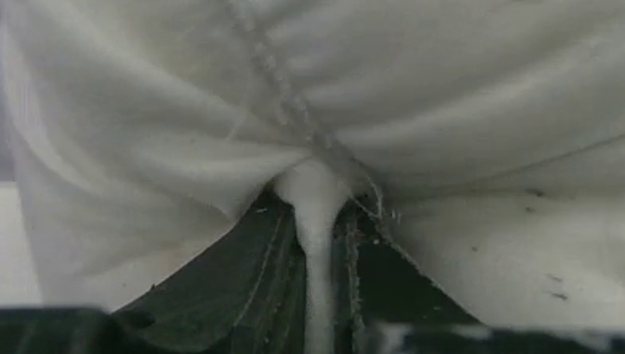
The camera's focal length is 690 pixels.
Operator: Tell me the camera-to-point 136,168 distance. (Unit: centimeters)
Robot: About 11.4 cm
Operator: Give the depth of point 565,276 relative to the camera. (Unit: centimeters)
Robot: About 10.1 cm
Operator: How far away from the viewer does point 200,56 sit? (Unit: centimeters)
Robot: About 10.7 cm
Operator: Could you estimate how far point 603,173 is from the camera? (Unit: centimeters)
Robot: About 9.4 cm
